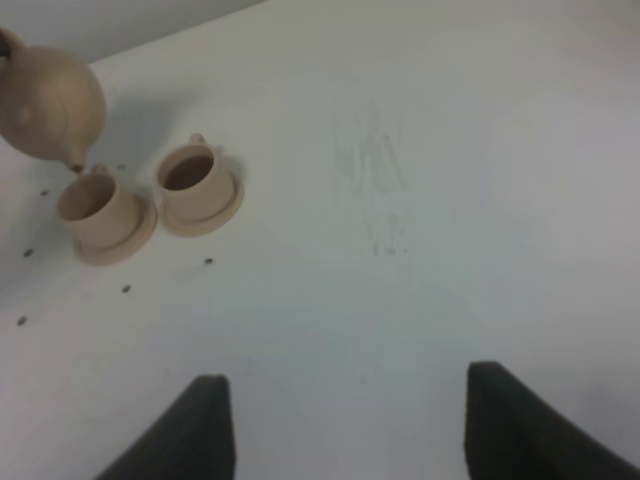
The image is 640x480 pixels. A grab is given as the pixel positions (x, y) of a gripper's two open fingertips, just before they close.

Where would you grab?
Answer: [[62, 243], [139, 187]]

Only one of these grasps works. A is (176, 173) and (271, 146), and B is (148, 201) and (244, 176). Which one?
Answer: B

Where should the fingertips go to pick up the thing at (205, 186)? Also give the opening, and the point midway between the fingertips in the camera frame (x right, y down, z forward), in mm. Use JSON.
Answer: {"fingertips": [[148, 196], [245, 168]], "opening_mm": 90, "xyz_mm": [-111, -52, 539]}

